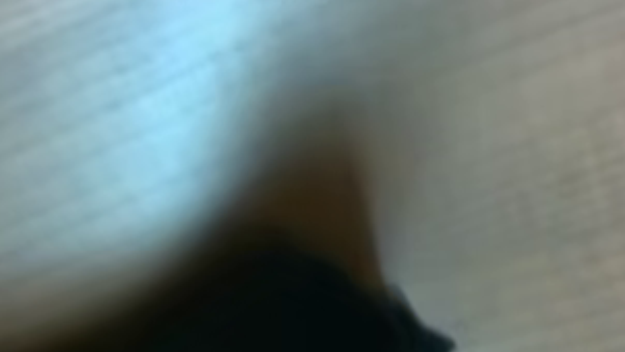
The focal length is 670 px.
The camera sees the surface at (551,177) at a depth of 0.224m.
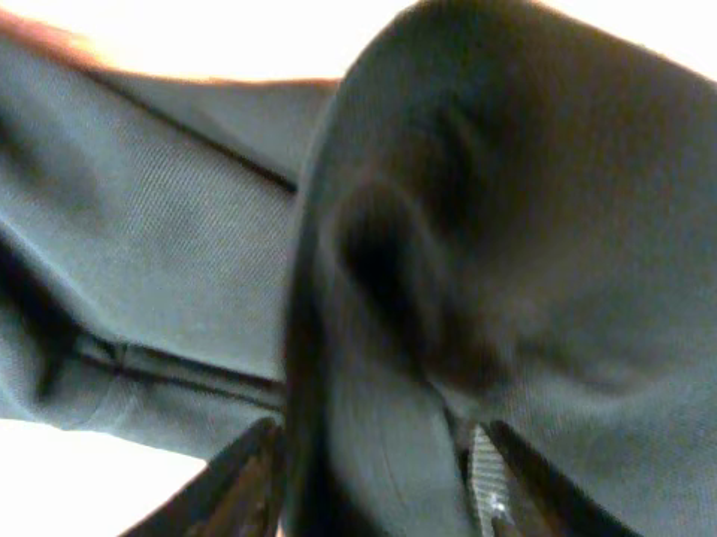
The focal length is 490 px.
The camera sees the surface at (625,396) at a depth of 0.124m.
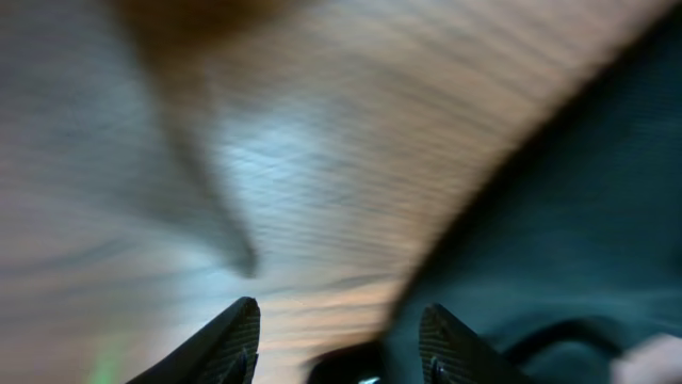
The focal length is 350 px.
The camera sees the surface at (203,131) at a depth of 0.065m.
